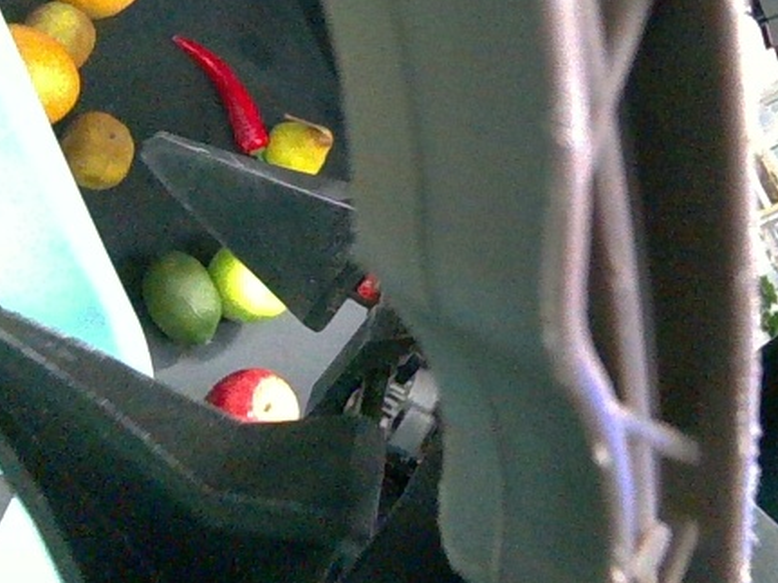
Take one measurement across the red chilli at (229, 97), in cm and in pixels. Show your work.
Physical size ≈ 12.3 cm
Edge pixels: (196, 42), (260, 149)
Size in the image = √((260 − 196)² + (149 − 42)²) = 125 px
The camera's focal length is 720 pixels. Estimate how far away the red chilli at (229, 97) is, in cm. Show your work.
Distance = focal length × physical size ÷ size in the image = 720 × 12.3 ÷ 125 = 70.8 cm
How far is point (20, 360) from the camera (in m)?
0.103
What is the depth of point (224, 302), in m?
0.582
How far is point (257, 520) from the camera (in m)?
0.091
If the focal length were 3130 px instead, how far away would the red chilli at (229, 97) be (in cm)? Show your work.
Distance = focal length × physical size ÷ size in the image = 3130 × 12.3 ÷ 125 = 308.0 cm
